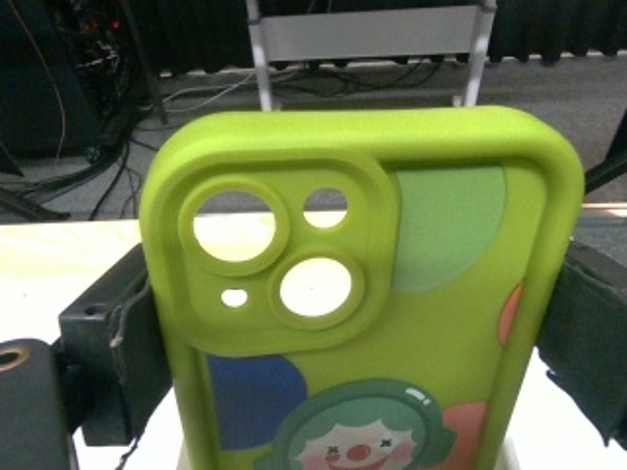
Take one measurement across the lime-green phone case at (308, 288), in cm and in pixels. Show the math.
Actual span ≈ 7.2 cm
Opposite edges: (153, 288), (551, 288)
Span in pixels = 551 - 153 = 398 px
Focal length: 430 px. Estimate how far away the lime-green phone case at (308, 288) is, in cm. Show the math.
Depth = focal length × actual span / span in pixels = 430 × 7.2 / 398 = 7.8 cm
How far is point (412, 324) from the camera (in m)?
0.081
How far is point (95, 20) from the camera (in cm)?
162.3
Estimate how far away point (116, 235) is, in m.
0.364
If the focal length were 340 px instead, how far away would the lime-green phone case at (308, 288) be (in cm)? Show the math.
Depth = focal length × actual span / span in pixels = 340 × 7.2 / 398 = 6.2 cm
